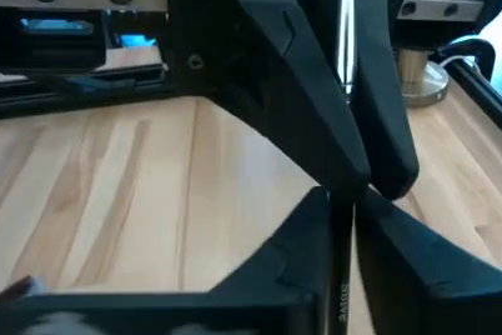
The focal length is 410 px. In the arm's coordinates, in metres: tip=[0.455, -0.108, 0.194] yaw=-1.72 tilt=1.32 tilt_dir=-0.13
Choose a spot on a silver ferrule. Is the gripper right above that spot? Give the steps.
Silver ferrule: pixel (346, 10)
Spot straight below the gripper: (349, 206)
Gap right in the picture ≈ 0.002 m
Gap up in the picture ≈ 0.032 m
Picture right, in the arm's axes = (cos(yaw), sin(yaw)) = (cos(-1.72), sin(-1.72)) = (-0.149, -0.989)
Picture up, in the arm's axes = (-sin(yaw), cos(yaw)) = (0.989, -0.149)
Move = gap right * picture right + gap up * picture up = 0.002 * (-0.149, -0.989) + 0.032 * (0.989, -0.149) = (0.031, -0.007) m
Target = tip + move = (0.455, -0.108) + (0.031, -0.007) = (0.486, -0.115) m
Distance to move = sqrt(0.031^2 + (-0.007)^2) = 0.032 m
Lined up (within 0.02 m)? 0.032 >= 0.02, so no
